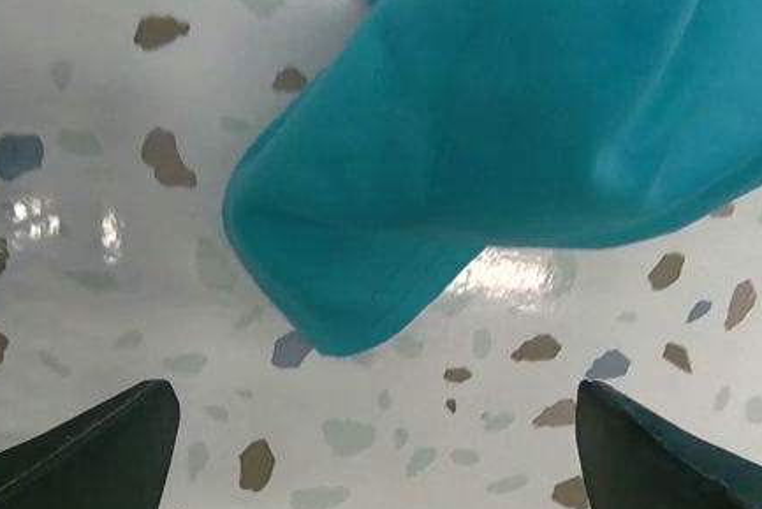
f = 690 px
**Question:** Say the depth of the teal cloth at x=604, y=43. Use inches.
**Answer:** 4.8

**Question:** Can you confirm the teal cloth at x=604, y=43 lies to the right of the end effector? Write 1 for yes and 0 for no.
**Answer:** 1

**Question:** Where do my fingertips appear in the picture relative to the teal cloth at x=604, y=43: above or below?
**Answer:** below

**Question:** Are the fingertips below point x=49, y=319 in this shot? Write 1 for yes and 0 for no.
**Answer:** 1

